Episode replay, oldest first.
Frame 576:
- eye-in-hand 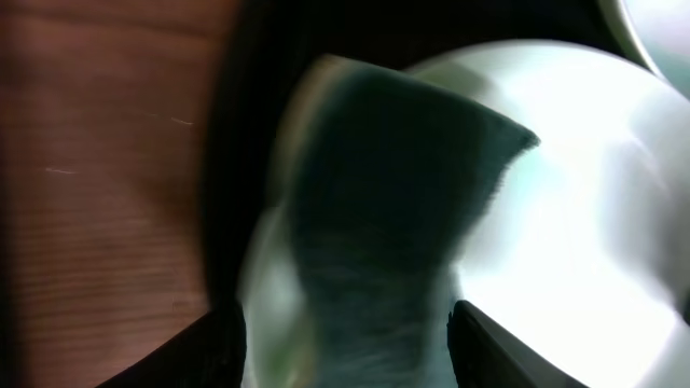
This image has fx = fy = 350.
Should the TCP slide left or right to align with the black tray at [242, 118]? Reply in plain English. For the black tray at [242, 118], it's left.
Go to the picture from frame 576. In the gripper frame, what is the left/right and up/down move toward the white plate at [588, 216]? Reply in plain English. Translate 9.5 cm to the right and 0.5 cm up.
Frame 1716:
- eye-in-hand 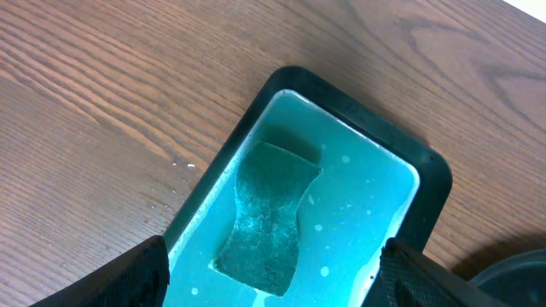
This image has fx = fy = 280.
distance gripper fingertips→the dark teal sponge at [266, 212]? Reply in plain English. 13.3 cm.
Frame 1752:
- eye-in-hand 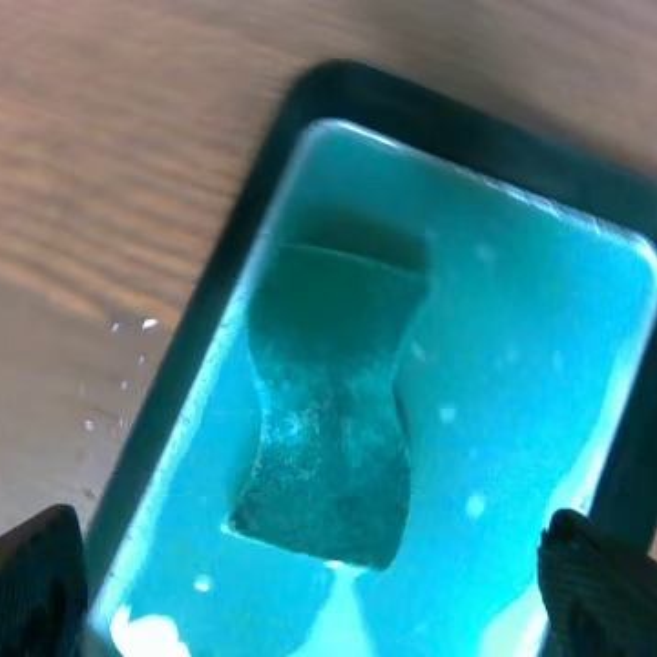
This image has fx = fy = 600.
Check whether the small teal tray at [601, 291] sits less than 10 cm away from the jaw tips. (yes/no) no
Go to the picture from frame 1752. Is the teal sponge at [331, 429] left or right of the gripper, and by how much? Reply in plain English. For the teal sponge at [331, 429]: 0.7 cm to the right.
